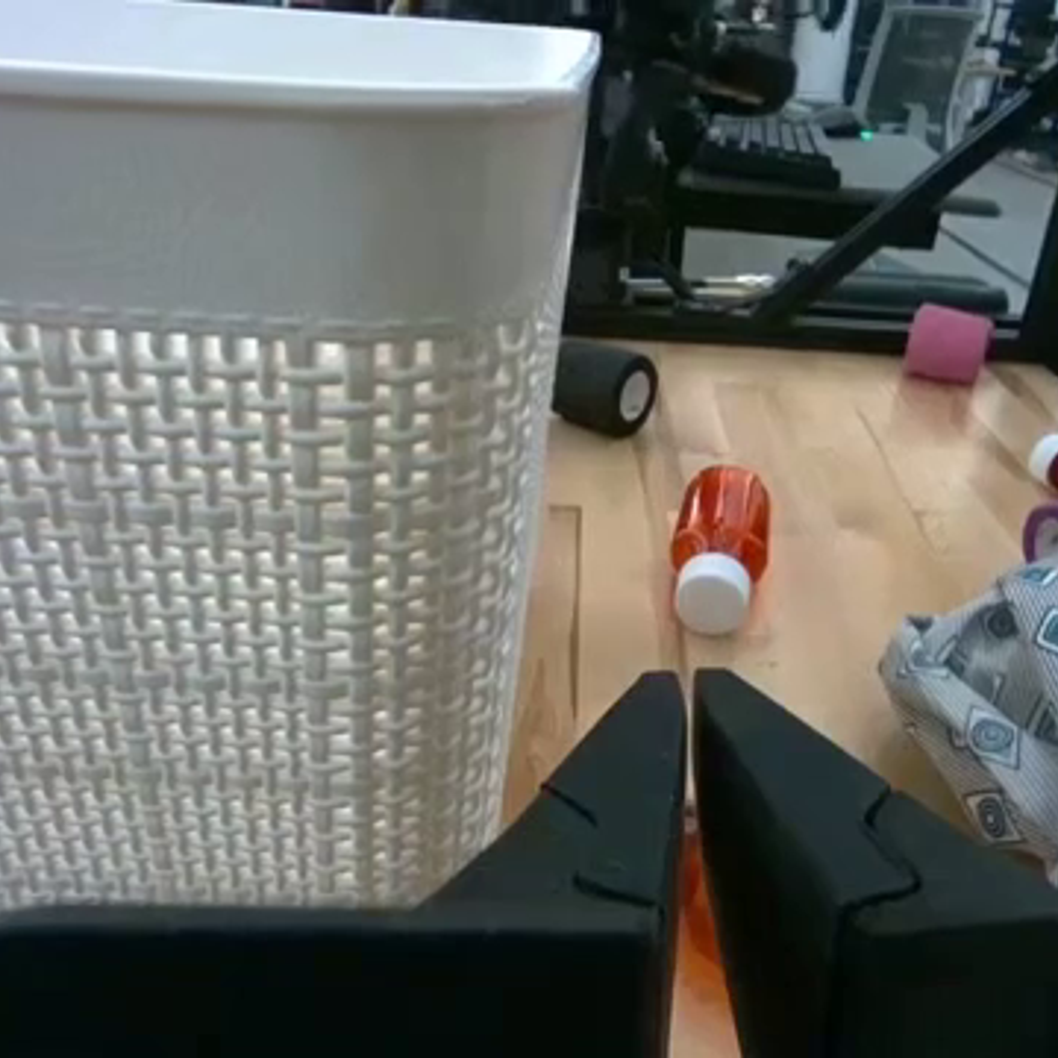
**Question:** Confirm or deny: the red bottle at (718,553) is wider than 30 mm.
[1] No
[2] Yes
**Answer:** [2]

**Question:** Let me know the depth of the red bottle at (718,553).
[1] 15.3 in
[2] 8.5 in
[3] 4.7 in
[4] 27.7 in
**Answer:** [1]

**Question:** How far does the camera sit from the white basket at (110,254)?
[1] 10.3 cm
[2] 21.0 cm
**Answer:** [1]

